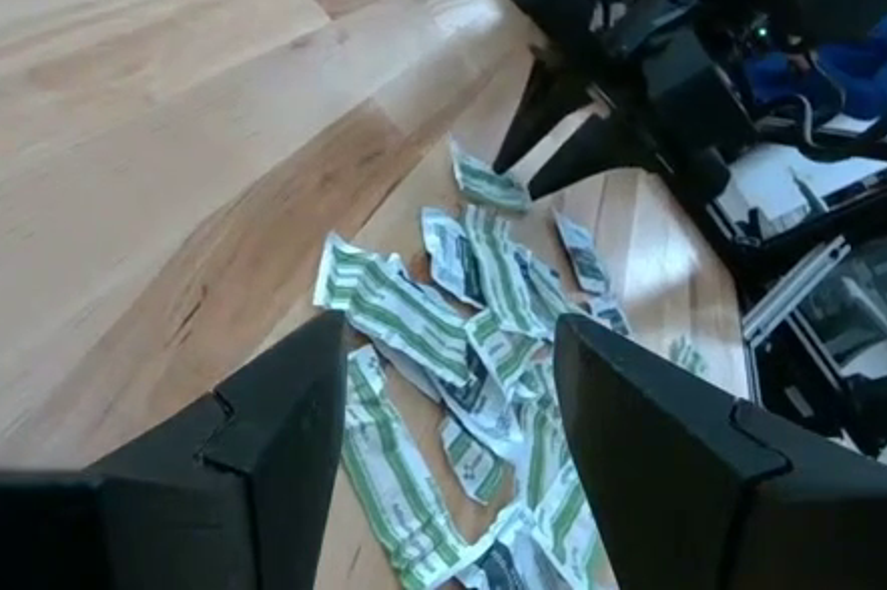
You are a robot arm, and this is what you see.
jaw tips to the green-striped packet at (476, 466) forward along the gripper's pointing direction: 4.6 in
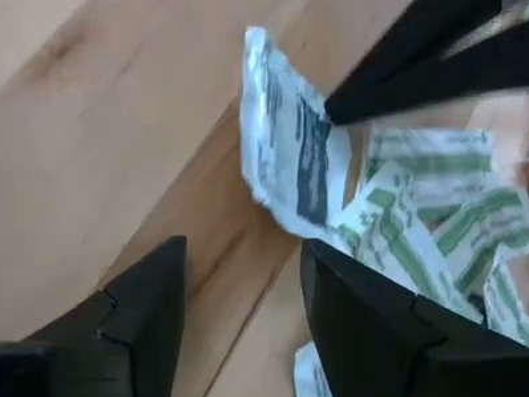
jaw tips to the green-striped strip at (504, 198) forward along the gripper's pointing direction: 2.6 in
